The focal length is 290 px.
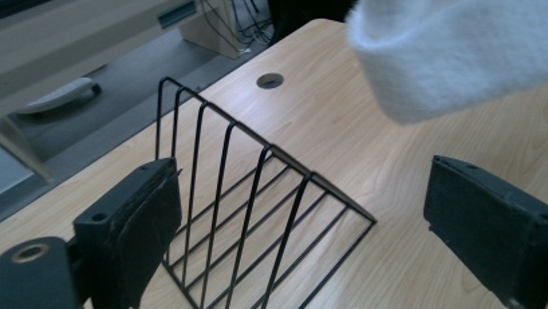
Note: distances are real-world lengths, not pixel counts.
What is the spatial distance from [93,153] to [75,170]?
0.105m

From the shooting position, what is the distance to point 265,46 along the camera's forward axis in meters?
1.732

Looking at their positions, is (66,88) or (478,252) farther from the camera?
(66,88)

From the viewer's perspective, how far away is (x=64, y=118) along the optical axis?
5.036 ft

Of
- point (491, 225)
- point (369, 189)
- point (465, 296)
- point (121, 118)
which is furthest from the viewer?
point (121, 118)

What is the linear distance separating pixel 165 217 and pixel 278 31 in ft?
5.312

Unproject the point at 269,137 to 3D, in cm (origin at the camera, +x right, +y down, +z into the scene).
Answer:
(-0.6, -2.5, 42.6)

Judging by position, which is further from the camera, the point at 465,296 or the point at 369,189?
the point at 369,189

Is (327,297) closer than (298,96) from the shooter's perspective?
Yes

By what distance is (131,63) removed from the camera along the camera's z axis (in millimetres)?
1852

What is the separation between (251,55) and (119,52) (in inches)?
28.27

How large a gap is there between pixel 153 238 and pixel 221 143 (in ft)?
1.175

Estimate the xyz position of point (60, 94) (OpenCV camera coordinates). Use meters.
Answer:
(-1.111, -0.314, 1.492)

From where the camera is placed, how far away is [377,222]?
31.6 centimetres

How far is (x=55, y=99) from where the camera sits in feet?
4.847

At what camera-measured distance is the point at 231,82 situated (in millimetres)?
536

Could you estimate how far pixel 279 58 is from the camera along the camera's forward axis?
571 mm

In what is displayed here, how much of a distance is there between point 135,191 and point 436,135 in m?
0.405

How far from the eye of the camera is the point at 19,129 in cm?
151.8

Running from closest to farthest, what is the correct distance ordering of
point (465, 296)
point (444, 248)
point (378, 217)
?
point (465, 296), point (444, 248), point (378, 217)

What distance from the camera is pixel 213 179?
38.5 centimetres

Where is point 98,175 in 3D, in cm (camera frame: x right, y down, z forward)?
(-25.5, 3.1, 41.8)

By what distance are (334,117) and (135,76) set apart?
1.643m
